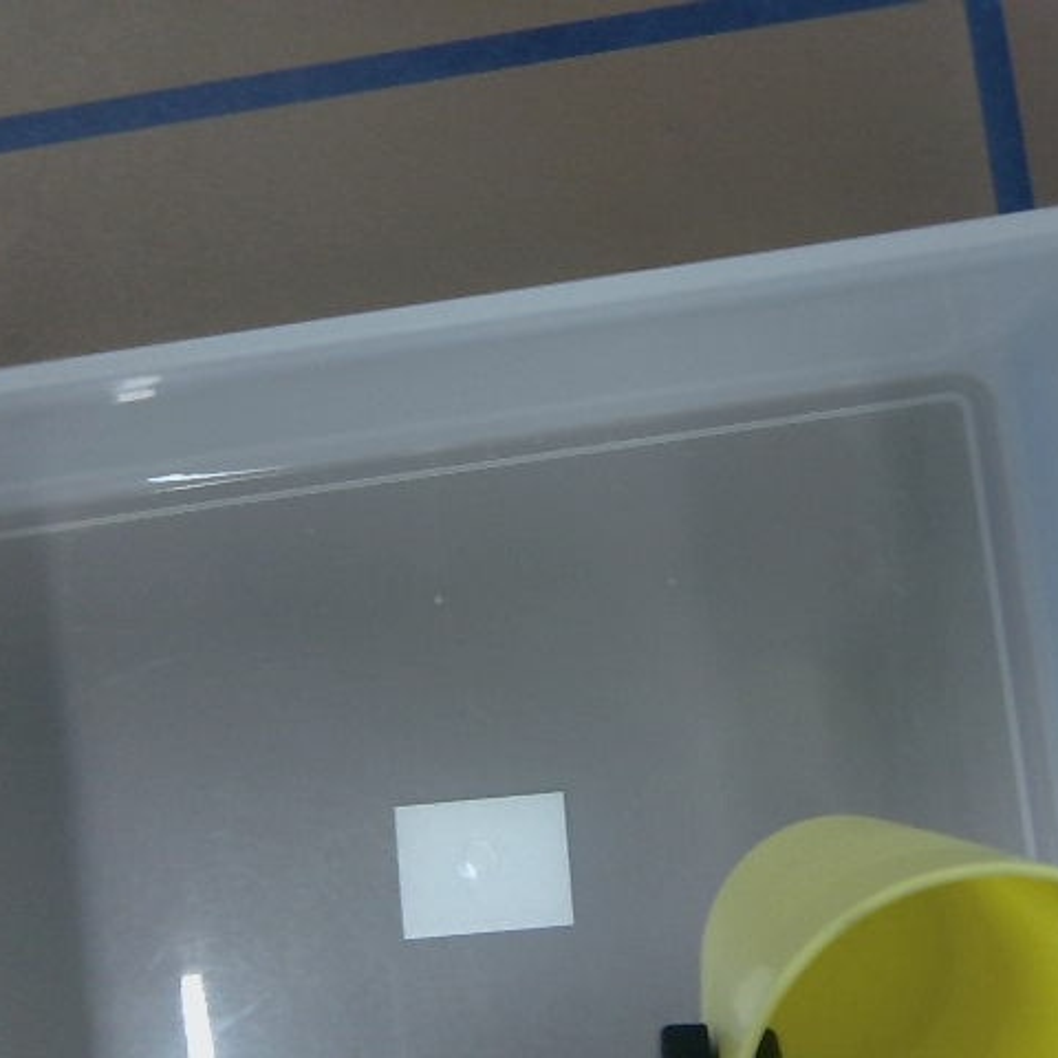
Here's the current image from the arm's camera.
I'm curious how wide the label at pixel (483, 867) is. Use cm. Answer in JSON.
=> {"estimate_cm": 4.4}
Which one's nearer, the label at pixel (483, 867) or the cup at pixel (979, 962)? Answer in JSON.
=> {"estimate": "cup"}
